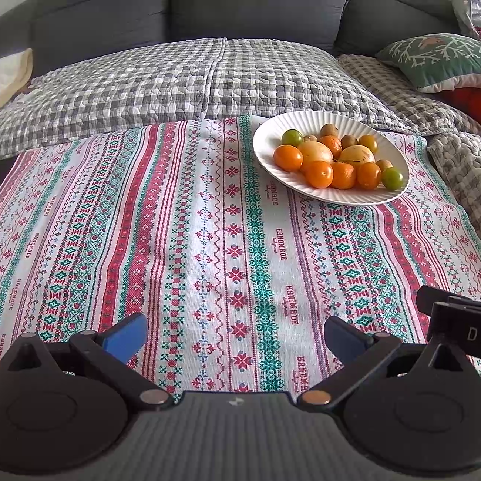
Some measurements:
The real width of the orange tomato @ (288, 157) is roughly 35 mm.
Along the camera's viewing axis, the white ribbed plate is 375 mm out.
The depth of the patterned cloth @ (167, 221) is 293 mm.
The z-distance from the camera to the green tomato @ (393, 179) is 270 mm.
